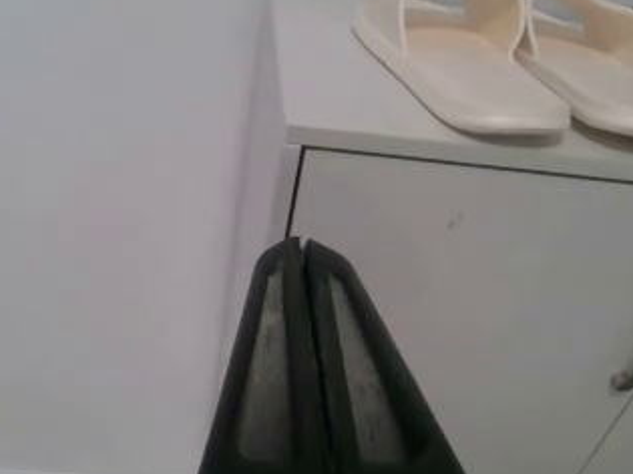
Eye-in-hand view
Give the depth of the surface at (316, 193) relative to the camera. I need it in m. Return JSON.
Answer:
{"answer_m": 0.354}
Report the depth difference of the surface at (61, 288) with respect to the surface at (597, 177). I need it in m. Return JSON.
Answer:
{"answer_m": 0.353}
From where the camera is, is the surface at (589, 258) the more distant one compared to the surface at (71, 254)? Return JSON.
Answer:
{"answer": false}
